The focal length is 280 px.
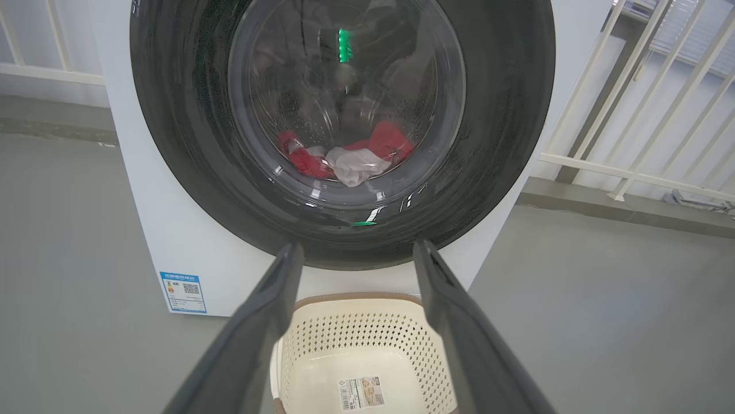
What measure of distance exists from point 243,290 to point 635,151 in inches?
64.42

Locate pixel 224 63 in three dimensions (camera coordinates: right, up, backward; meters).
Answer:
(-0.164, 0.158, -0.322)

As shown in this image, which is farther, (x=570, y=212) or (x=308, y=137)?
(x=570, y=212)

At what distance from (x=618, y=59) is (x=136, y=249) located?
1.766 m

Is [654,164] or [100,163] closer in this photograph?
[100,163]

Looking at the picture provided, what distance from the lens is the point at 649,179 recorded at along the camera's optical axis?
4.097ft

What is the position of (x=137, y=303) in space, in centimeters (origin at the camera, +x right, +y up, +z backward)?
(-46.2, -21.0, -55.7)

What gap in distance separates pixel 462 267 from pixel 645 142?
1.298 meters

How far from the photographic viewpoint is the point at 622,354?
662 millimetres

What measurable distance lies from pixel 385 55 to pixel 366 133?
5.56 inches

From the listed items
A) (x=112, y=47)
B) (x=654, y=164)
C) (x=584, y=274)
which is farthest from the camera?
(x=654, y=164)

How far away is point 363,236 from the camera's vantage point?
41.4cm

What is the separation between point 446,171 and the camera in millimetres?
381

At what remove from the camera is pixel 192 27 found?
0.283 meters

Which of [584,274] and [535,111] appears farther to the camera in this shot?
[584,274]

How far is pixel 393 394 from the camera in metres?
0.493

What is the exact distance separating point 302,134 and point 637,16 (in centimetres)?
138.7

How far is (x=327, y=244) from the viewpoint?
416mm

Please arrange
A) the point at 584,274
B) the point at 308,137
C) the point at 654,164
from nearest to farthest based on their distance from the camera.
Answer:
1. the point at 308,137
2. the point at 584,274
3. the point at 654,164

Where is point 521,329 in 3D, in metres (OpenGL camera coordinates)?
(0.382, -0.316, -0.682)

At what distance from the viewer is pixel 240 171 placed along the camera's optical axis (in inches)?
14.63

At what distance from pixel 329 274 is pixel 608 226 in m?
1.396

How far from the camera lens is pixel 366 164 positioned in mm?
497
